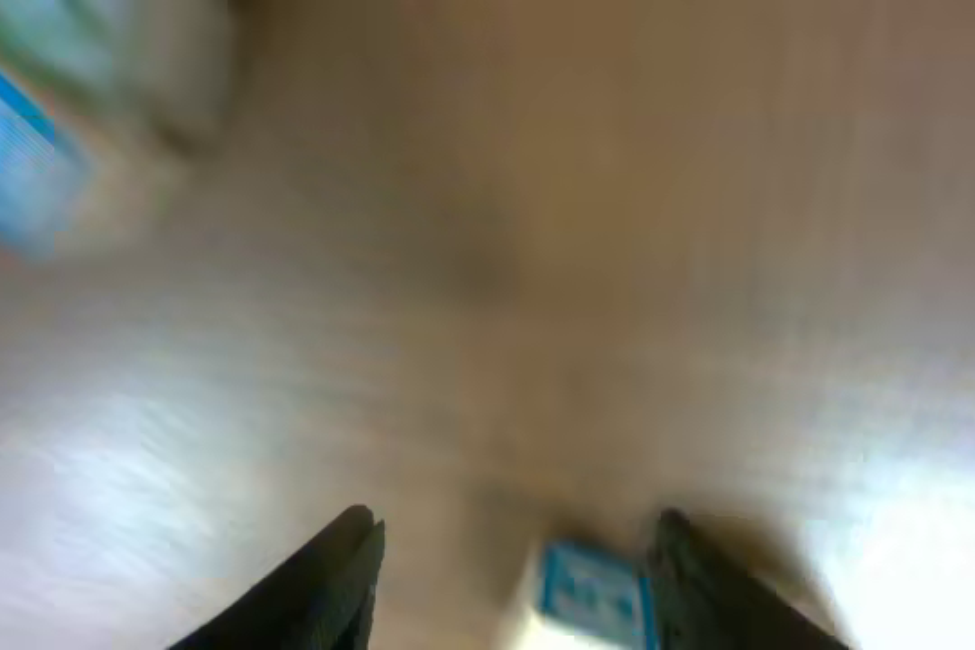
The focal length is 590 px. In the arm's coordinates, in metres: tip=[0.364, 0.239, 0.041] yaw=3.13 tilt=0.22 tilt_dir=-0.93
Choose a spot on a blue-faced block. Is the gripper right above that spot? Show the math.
Blue-faced block: at (593, 593)
Where the gripper would land: (538, 416)
Gap right in the image: about 0.014 m
Gap up in the image: about -0.041 m
Image right, in the arm's axes = (cos(yaw), sin(yaw)) = (cos(3.13), sin(3.13)) = (-1.000, 0.012)
Image up, in the arm's axes = (-sin(yaw), cos(yaw)) = (-0.012, -1.000)
Move = gap right * image right + gap up * image up = 0.014 * (-1.000, 0.012) + (-0.041) * (-0.012, -1.000) = (-0.014, 0.041) m
New position = tip + move = (0.364, 0.239) + (-0.014, 0.041) = (0.350, 0.280) m
Length of the move = sqrt((-0.014)^2 + 0.041^2) = 0.043 m
Lined up (within 0.02 m)? 0.043 >= 0.02, so no
